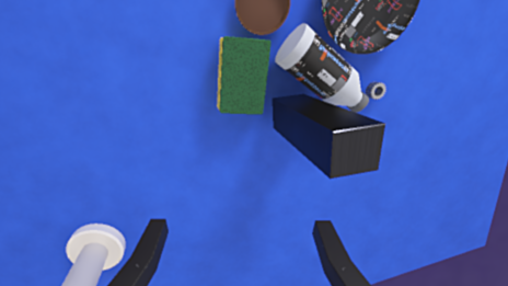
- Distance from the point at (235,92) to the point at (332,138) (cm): 15.8
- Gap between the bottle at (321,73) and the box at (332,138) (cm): 0.6
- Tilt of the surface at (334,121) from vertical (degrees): 0
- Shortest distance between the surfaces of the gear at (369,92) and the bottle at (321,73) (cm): 2.0
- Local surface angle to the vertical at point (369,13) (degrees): 90
